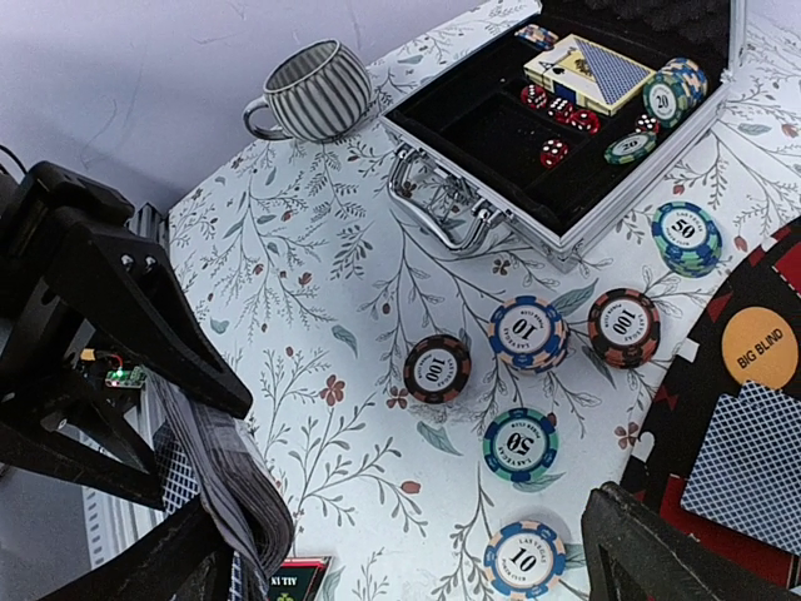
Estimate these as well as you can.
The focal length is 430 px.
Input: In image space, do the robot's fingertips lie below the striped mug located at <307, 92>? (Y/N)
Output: Y
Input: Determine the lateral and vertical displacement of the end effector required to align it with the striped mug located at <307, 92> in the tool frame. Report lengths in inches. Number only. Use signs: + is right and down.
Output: [-3.3, -4.2]
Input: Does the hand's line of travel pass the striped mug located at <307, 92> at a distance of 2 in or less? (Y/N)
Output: N
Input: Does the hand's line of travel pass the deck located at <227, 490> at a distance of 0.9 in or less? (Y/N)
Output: N
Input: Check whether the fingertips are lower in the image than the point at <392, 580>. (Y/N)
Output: N
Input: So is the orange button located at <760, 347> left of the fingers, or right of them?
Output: right
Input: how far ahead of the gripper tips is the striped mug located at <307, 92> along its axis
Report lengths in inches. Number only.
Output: 12.9
